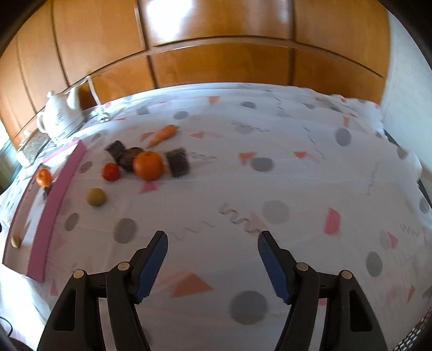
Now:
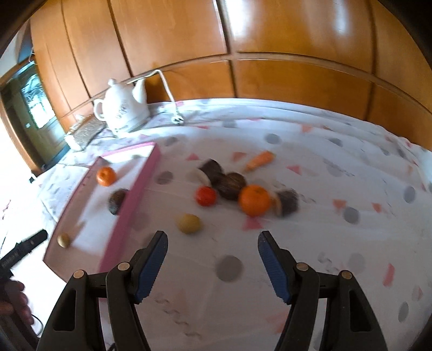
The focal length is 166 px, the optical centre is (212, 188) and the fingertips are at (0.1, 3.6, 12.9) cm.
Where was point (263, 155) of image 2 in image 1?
[166, 129]
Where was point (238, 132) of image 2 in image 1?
[150, 116]
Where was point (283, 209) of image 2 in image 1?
[172, 167]
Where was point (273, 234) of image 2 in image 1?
[167, 193]
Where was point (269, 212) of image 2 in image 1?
[165, 175]
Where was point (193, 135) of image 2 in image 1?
[113, 128]
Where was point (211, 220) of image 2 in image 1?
[114, 192]
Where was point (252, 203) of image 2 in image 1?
[142, 167]
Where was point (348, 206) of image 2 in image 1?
[258, 157]
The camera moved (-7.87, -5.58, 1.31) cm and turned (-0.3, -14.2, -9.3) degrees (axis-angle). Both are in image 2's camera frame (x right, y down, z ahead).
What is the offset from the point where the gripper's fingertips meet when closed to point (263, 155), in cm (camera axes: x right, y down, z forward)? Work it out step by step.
Same point in image 1: (166, 129)
Lens distortion: too large to triangulate
Depth ≈ 26.2 cm
Right of the camera ≈ 8.5 cm
Down from the camera ≈ -5.5 cm
From the fingertips = (right, down, depth) - fingertips = (8.5, -5.5, 26.2) - (0.1, 3.6, 12.9) = (8.4, -9.1, 13.3) cm
If I closed now, would that point be between the fingertips? no
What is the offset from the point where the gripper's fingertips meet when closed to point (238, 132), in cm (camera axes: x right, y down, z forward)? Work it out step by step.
Same point in image 1: (150, 116)
Lens distortion: too large to triangulate
Depth ≈ 32.7 cm
Right of the camera ≈ 5.3 cm
Down from the camera ≈ -11.7 cm
From the fingertips = (right, down, depth) - fingertips = (5.3, -11.7, 32.7) - (0.1, 3.6, 12.9) = (5.2, -15.3, 19.8) cm
If I closed now, would that point be between the fingertips? no
